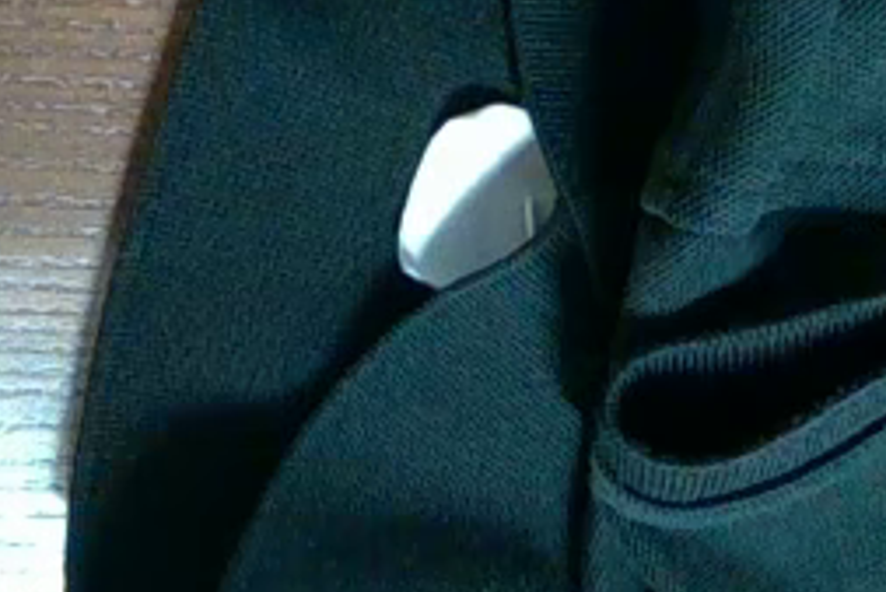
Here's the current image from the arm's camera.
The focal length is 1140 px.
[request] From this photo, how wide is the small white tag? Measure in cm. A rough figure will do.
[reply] 2
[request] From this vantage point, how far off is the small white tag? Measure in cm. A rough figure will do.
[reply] 17
